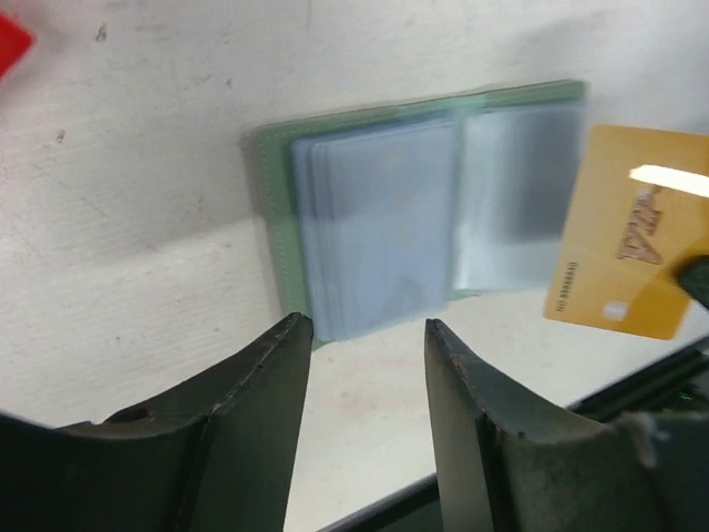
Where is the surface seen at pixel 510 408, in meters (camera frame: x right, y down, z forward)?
(0.025, 0.023, 0.076)

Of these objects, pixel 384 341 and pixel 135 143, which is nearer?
pixel 135 143

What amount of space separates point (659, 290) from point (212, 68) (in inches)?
7.32

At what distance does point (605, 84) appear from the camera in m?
0.235

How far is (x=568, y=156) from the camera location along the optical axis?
0.246 meters

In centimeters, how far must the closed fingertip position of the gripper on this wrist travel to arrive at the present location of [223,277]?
7.6

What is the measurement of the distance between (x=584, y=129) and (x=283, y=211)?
0.533 ft

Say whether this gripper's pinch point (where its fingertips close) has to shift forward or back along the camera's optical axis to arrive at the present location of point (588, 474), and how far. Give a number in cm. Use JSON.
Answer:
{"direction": "back", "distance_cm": 11.0}

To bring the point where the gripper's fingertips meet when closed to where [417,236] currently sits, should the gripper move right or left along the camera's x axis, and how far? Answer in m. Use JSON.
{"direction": "right", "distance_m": 0.026}

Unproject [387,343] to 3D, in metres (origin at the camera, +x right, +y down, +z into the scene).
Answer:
(0.018, 0.041, 0.254)

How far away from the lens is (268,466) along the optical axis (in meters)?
0.104

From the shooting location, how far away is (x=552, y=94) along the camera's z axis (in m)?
0.224

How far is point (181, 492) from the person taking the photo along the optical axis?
0.061 m

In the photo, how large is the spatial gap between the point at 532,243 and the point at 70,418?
23.0 centimetres

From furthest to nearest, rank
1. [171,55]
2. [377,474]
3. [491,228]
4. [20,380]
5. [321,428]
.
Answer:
[377,474] > [321,428] > [491,228] > [20,380] > [171,55]

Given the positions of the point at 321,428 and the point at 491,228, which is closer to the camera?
the point at 491,228

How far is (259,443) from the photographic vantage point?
0.319ft

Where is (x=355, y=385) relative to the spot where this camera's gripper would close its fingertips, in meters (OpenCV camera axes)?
(-0.003, 0.045, 0.109)

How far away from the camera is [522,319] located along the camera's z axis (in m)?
0.292

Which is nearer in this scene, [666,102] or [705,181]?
[705,181]

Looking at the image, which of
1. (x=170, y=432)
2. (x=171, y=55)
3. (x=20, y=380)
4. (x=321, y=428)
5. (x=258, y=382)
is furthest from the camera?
(x=321, y=428)

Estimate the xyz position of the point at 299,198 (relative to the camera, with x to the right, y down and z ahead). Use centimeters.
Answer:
(-2.2, -2.7, 19.5)

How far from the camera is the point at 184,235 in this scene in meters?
0.184

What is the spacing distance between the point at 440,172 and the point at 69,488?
0.194m

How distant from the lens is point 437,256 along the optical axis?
22.8 cm

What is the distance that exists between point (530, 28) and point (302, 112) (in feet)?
0.353

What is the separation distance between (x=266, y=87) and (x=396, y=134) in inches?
2.20
